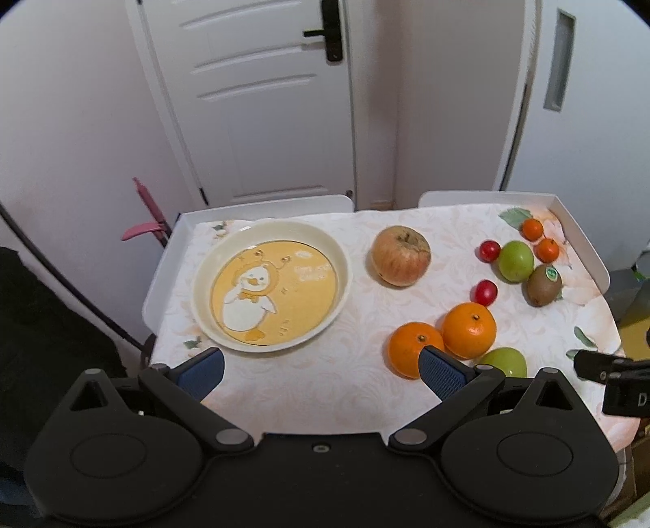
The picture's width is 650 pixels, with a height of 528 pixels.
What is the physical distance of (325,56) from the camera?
0.922 m

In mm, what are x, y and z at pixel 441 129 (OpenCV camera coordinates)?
(323, -408, 701)

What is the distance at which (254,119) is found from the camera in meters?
1.130

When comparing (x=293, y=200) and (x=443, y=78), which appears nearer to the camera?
(x=293, y=200)

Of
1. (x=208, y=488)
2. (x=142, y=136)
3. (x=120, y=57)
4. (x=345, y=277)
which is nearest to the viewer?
(x=208, y=488)

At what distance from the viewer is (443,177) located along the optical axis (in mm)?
769

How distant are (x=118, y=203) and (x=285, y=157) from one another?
2.466 feet

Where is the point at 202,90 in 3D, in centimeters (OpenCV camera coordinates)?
(-48.7, -77.8, 99.5)

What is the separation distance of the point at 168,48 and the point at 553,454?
1.391 metres

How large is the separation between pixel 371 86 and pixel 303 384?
1158 mm

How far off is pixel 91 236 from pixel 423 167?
1083mm

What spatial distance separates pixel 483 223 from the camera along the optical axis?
426 mm

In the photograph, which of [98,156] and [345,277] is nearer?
[345,277]

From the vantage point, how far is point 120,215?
84.9cm

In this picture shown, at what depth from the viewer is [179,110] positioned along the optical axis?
1.046 m

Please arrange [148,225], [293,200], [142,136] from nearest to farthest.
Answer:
1. [293,200]
2. [148,225]
3. [142,136]

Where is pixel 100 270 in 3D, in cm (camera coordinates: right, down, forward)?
(-67.4, -3.1, 74.6)

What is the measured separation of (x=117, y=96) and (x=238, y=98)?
49.8cm

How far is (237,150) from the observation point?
1237mm

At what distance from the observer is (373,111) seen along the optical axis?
1114mm

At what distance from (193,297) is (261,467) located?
32.7 centimetres

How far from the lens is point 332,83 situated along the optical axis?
1.016m

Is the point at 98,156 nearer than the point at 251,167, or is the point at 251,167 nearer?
the point at 98,156
